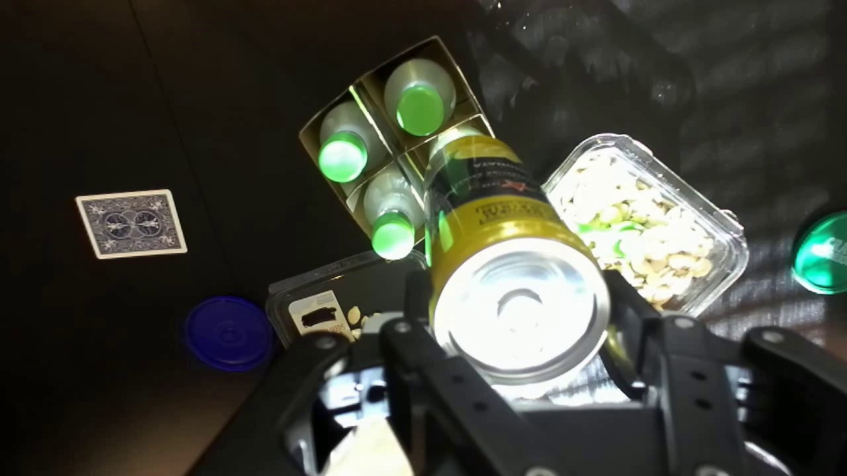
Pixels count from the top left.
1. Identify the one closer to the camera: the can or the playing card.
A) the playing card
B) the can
B) the can
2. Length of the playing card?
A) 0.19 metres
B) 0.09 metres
B) 0.09 metres
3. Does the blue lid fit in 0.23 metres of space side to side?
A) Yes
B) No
A) Yes
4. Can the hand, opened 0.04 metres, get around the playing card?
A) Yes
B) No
B) No
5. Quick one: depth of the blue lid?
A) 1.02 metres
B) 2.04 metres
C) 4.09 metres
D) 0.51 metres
D) 0.51 metres
